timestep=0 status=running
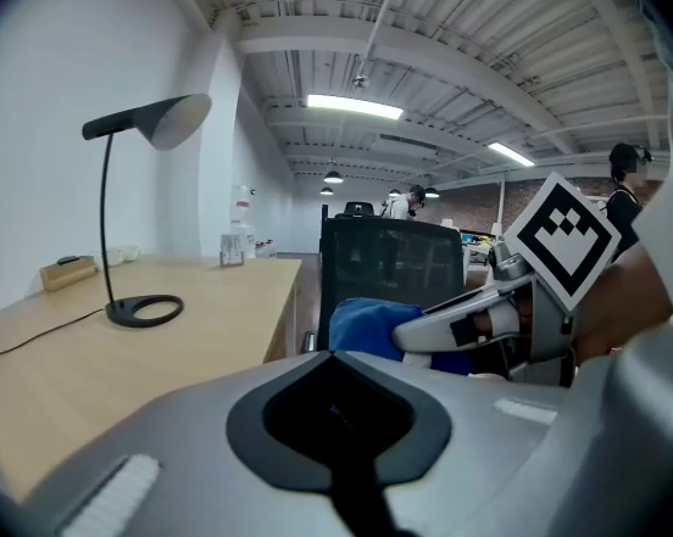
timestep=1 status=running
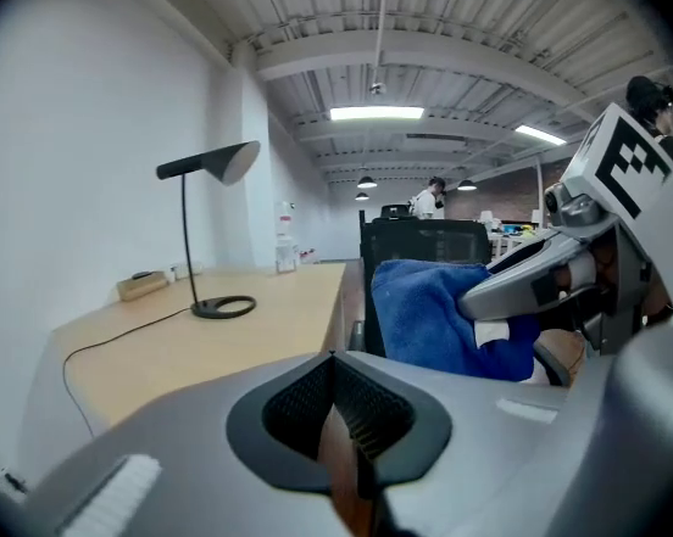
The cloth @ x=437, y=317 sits 0.14 m from the camera.
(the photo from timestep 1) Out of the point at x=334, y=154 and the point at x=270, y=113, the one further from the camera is the point at x=334, y=154.
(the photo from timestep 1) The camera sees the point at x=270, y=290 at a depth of 0.67 m.
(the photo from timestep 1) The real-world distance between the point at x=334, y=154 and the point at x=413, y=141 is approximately 2.12 m.
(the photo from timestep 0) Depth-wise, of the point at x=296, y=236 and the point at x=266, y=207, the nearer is the point at x=266, y=207.
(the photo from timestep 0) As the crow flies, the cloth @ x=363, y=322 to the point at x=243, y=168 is 2.85 m.
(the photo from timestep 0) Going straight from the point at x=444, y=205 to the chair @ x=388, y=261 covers 5.88 m.
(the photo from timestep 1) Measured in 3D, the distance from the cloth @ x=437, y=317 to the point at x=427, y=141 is 4.54 m.
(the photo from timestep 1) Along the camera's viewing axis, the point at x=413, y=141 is 3.29 m out.
